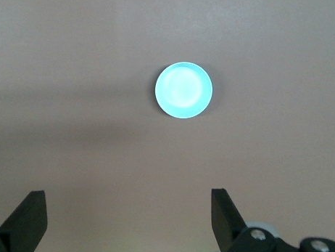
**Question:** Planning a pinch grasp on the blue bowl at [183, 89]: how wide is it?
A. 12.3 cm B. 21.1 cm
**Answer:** A.

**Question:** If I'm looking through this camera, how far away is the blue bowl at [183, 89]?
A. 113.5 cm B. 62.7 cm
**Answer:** B.

